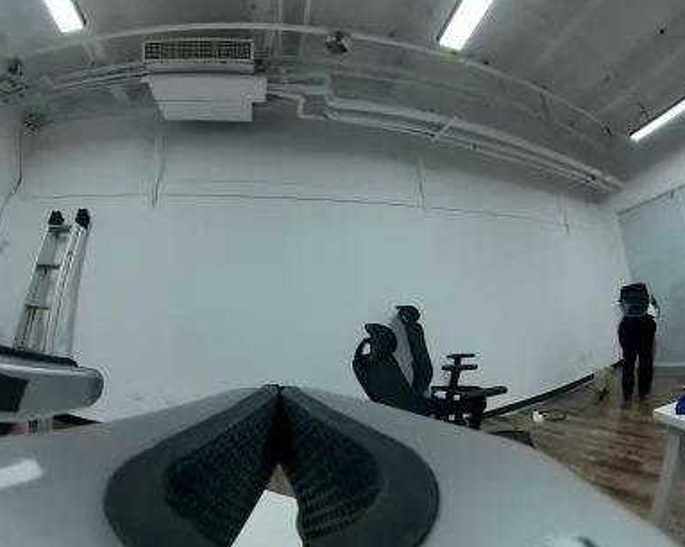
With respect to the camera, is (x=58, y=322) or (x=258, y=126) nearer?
(x=58, y=322)

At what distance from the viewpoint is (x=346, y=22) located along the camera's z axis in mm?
7522

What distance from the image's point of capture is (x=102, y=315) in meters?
6.705

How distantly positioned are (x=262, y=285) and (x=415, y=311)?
5.061 metres

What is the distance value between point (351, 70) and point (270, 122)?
11.939 feet

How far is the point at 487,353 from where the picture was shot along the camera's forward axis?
10126mm

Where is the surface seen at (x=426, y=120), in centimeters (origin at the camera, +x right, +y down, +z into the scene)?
(314.2, -525.1, 898.9)

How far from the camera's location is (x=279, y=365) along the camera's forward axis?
8.008 meters

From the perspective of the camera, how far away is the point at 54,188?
6.706 m

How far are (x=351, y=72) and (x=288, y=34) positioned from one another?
250.8cm

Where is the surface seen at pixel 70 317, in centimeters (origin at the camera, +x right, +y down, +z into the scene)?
(-897.9, 165.1, 631.5)

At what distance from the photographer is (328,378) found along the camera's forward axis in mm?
8326

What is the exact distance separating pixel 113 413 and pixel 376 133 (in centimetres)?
1425.7

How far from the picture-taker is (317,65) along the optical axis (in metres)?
8.091

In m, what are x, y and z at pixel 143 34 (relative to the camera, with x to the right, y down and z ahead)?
(-6.022, -8.052, 5.587)

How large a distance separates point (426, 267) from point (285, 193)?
18.646ft

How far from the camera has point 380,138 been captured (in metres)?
10.800

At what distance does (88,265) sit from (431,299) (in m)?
12.206

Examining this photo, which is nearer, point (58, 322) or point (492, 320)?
point (58, 322)

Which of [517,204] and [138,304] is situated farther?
[517,204]

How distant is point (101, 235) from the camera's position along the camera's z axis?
7121 mm
